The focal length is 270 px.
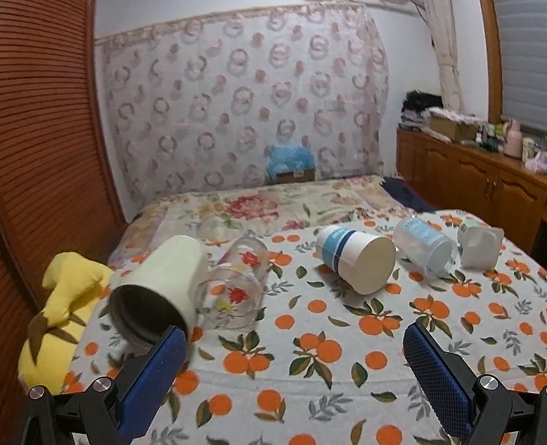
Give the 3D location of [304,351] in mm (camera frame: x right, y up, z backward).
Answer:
(28, -122, -233)

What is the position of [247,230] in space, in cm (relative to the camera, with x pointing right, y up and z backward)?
(-10.5, -3.1, -109.4)

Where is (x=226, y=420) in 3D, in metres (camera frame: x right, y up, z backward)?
(-0.042, -0.159, -0.174)

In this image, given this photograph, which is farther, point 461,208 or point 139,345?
point 461,208

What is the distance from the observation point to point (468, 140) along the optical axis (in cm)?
141.9

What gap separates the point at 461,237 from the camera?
1.056 feet

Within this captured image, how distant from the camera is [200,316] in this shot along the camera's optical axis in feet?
0.95

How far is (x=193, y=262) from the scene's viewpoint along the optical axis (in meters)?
0.29

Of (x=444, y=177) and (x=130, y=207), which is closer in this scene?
(x=444, y=177)

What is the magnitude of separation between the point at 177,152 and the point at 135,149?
378 mm

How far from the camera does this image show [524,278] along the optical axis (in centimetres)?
25.7

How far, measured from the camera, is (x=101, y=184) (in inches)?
43.01

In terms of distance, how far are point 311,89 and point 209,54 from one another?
2.840 feet

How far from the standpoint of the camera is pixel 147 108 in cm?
187.4

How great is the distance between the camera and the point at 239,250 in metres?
0.30

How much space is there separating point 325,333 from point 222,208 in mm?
1129

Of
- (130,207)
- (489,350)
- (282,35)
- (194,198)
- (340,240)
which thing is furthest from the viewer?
(130,207)

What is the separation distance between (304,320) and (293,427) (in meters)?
0.12

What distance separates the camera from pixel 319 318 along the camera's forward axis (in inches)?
10.60

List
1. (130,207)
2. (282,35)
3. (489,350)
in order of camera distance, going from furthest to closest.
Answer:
(130,207) > (282,35) > (489,350)

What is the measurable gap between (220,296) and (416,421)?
25.2 cm

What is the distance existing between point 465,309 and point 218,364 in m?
0.28

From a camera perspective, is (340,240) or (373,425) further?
(340,240)
